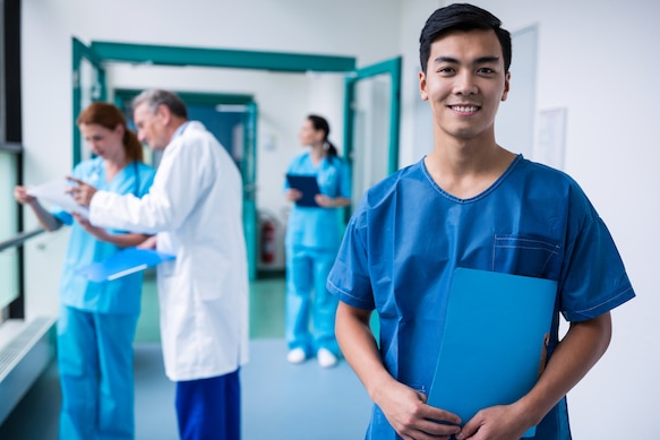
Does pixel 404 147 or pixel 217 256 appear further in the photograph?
pixel 404 147

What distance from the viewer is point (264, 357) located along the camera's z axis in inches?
127

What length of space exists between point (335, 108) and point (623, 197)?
353cm

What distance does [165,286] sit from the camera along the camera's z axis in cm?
181

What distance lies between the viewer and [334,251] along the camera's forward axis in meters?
3.22

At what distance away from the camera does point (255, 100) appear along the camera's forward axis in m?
5.53

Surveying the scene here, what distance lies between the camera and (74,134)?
2868mm

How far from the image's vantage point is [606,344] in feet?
2.77

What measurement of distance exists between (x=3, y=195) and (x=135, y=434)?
145 cm

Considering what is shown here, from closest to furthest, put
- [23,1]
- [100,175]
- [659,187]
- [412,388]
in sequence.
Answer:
[412,388] → [659,187] → [100,175] → [23,1]

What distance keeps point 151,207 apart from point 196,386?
1.95 ft

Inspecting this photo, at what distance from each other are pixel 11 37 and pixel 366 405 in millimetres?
2661

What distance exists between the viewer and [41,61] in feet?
10.2

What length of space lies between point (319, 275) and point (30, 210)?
5.30 ft

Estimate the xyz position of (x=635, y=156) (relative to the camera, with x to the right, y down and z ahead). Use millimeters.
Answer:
(892, -185, 1650)

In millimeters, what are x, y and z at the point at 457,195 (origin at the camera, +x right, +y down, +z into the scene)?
(194, -38, 858)

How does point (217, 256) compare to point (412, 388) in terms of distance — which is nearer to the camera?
point (412, 388)

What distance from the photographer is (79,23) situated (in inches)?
125

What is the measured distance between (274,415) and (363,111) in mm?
2273

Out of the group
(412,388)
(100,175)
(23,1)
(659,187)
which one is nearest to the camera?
(412,388)

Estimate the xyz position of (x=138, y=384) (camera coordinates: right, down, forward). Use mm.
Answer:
(-951, 816, 2798)

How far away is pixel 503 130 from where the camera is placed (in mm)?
2421

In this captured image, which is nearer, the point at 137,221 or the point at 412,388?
the point at 412,388
